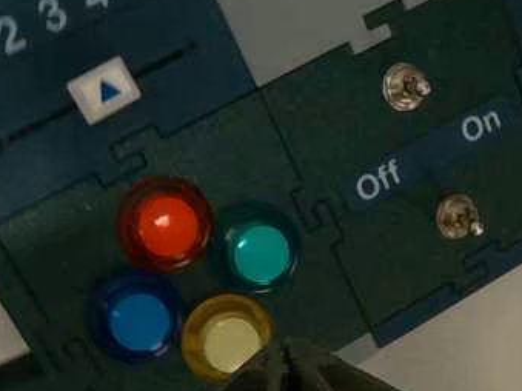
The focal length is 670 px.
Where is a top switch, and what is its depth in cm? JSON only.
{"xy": [405, 85], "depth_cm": 23.8}
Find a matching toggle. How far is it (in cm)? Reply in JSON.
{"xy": [461, 213], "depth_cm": 25.2}
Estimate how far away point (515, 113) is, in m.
0.254
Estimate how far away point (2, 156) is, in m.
0.210
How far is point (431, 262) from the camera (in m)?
0.255
